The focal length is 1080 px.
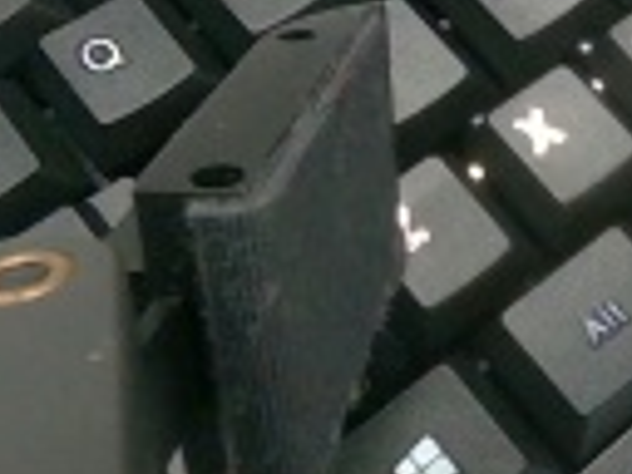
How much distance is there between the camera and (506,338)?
0.370 feet

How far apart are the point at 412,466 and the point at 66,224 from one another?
0.145 ft

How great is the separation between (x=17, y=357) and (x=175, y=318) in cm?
1.0

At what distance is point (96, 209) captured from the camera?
12.4cm

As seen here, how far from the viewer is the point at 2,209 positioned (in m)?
0.125

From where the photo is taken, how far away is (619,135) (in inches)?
4.64

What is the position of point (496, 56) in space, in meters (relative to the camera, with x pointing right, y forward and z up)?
(0.021, 0.125, 0.021)

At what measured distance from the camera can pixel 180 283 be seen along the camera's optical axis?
75 mm

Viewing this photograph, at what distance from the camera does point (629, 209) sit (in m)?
0.120

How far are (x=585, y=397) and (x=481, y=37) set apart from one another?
0.045 metres

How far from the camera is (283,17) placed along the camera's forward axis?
128mm

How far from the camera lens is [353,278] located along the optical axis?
3.56 inches

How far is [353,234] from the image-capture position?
0.296 ft

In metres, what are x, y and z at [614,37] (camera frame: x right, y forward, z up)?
(0.035, 0.123, 0.024)

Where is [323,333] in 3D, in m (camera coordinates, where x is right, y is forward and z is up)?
(0.001, 0.084, -0.007)

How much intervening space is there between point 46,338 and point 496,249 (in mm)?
58
